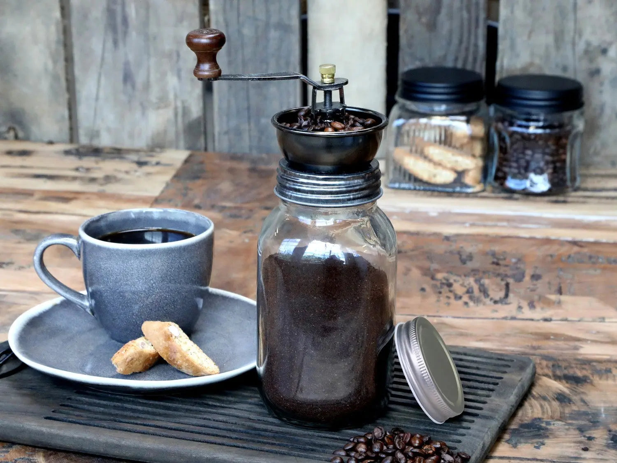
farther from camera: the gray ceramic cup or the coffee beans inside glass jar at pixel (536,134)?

The coffee beans inside glass jar

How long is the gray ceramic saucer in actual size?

173mm

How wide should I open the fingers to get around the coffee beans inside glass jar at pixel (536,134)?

92mm

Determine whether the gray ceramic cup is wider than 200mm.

No

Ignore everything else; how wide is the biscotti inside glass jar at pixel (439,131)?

103mm

